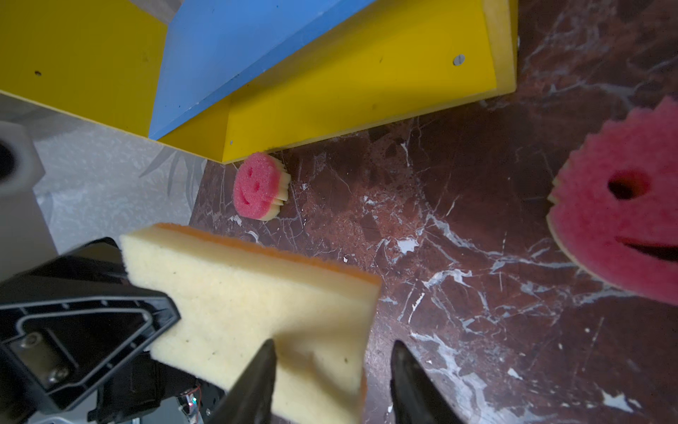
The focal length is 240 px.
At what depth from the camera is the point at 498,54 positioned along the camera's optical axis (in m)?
0.166

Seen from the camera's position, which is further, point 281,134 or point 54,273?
point 281,134

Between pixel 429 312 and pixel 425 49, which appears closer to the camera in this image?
pixel 429 312

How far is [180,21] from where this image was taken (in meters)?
0.379

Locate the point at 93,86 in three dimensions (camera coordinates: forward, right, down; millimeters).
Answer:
(362, -360, -182)

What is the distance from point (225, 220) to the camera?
49.1cm

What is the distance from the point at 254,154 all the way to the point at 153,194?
0.392 meters

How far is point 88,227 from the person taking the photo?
1.766ft

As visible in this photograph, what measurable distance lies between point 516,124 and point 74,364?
1.073 feet

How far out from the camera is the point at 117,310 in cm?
11.4

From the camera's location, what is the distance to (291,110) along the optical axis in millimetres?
380

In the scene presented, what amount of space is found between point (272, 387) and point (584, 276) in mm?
208

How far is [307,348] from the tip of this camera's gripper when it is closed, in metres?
0.014

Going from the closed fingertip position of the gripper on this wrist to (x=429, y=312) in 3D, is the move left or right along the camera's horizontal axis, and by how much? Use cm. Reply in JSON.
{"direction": "right", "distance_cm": 9.3}

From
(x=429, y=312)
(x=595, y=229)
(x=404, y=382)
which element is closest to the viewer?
(x=404, y=382)

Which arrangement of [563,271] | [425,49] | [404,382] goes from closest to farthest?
[404,382]
[563,271]
[425,49]

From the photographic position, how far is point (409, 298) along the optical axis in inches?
9.20

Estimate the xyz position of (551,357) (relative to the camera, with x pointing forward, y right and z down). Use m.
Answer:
(0.166, 0.154, 0.094)

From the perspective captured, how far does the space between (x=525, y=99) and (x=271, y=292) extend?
0.239m

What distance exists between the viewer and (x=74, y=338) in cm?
12.3

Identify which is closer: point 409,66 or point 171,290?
point 171,290

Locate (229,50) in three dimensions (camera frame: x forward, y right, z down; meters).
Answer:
(0.237, -0.101, -0.152)

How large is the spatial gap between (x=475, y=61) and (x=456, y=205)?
0.399 ft

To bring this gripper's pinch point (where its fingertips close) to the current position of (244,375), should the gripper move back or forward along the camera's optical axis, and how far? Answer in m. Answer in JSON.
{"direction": "back", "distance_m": 0.021}

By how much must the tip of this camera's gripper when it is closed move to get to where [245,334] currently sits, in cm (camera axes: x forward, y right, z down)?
(1.3, -3.7, 0.0)

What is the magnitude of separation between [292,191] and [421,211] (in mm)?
201

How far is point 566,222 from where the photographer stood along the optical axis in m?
0.143
